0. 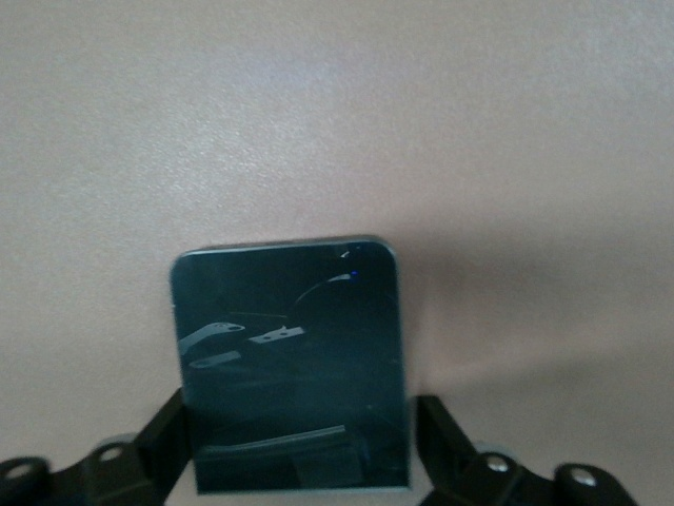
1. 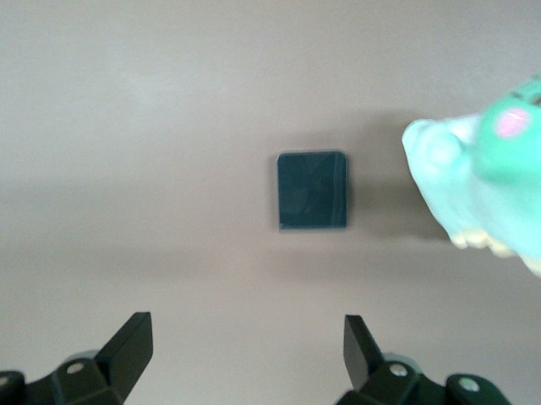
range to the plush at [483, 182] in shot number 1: 21.4 centimeters
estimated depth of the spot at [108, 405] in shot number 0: 15.3 centimeters
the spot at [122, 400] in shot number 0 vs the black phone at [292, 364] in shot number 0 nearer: the black phone at [292, 364] in shot number 0
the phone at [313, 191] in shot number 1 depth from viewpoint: 34.7 centimeters
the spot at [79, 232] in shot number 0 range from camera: 14.7 centimeters
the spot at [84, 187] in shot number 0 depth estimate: 14.6 centimeters
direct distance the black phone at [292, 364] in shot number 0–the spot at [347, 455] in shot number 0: 3.4 centimeters
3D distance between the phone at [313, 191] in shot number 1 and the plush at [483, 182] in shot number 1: 16.4 centimeters
